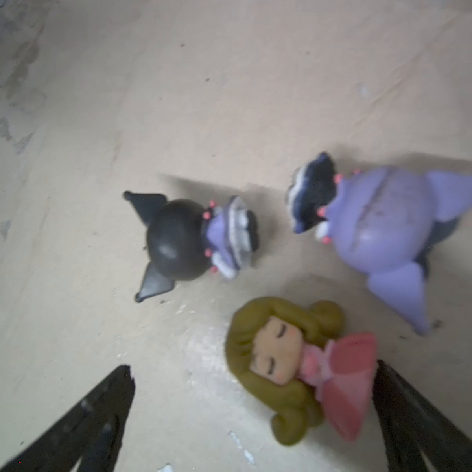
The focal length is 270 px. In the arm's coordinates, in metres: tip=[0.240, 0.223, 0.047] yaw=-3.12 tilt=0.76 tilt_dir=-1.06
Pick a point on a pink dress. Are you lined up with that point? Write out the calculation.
Pink dress: pixel (349, 379)
Spot straight below the gripper: (256, 379)
Gap right in the picture ≈ 0.033 m
Gap up in the picture ≈ 0.005 m
Picture right, in the arm's axes = (cos(yaw), sin(yaw)) = (cos(-3.12), sin(-3.12)) = (-1.000, -0.022)
Picture up, in the arm's axes = (-sin(yaw), cos(yaw)) = (0.022, -1.000)
Move = gap right * picture right + gap up * picture up = 0.033 * (-1.000, -0.022) + 0.005 * (0.022, -1.000) = (-0.033, -0.006) m
New position = tip + move = (0.240, 0.223) + (-0.033, -0.006) = (0.207, 0.217) m
Distance to move = sqrt((-0.033)^2 + (-0.006)^2) = 0.034 m
Lined up (within 0.02 m)? 0.034 >= 0.02, so no
